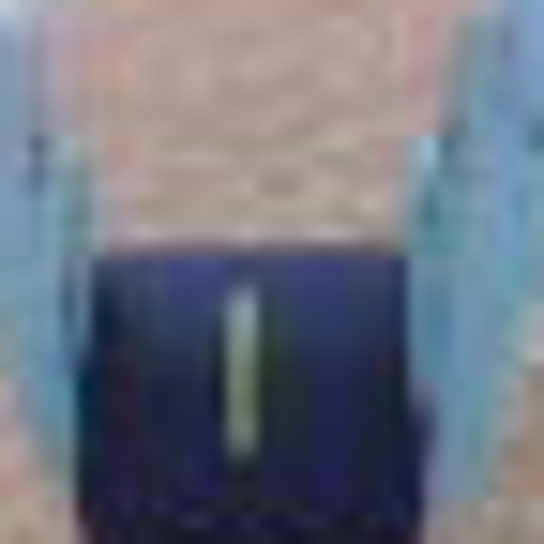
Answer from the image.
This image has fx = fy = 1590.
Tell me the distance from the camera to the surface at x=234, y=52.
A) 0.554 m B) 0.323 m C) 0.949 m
B

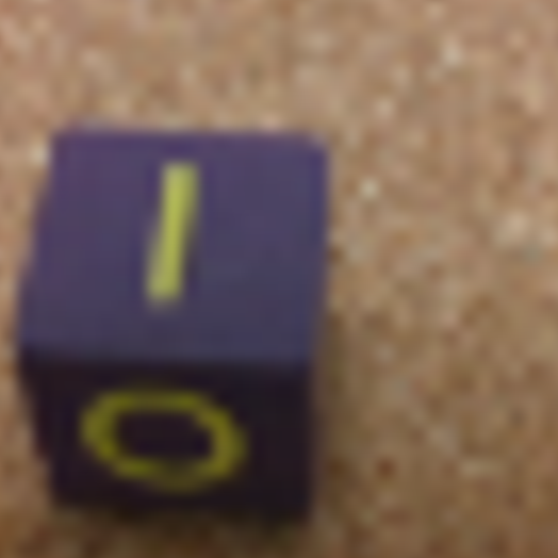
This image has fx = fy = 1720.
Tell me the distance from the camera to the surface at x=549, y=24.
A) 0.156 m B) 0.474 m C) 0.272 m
C

